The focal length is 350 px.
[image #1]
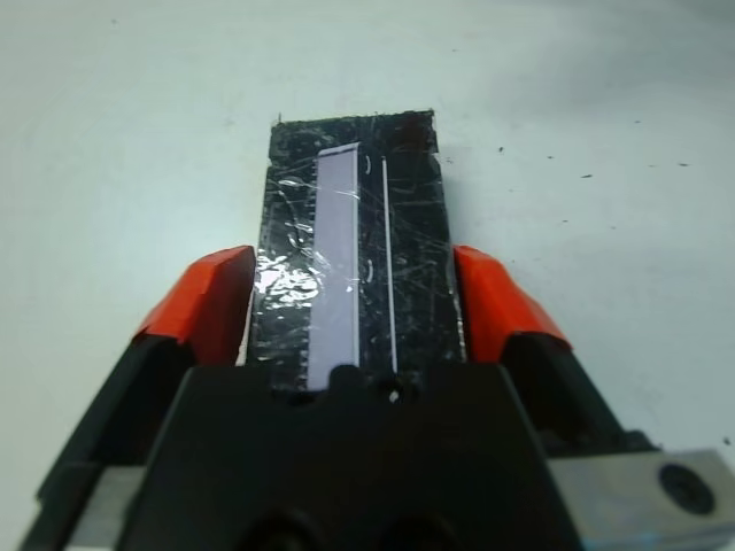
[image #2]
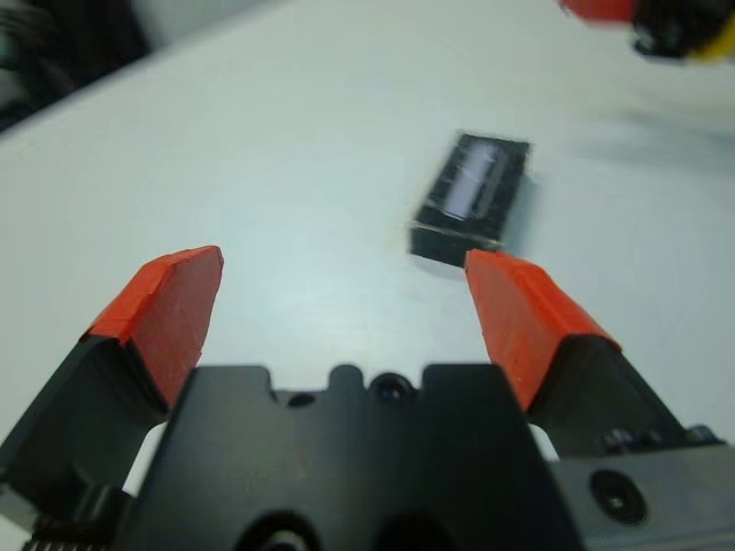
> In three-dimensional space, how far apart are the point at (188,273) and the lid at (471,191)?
Around 19.1 cm.
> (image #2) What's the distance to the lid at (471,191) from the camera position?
About 22.8 cm from the camera.
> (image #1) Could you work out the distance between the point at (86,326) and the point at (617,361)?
Estimated: 16.6 cm.
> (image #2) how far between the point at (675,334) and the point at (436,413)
19.5 cm
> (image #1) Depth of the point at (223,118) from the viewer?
Roughly 14.4 cm from the viewpoint.
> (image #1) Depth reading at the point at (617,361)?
I'd estimate 9.9 cm.
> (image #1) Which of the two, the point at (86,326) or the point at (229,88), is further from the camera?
That would be the point at (229,88).
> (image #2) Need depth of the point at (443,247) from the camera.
I'd say 21.2 cm.
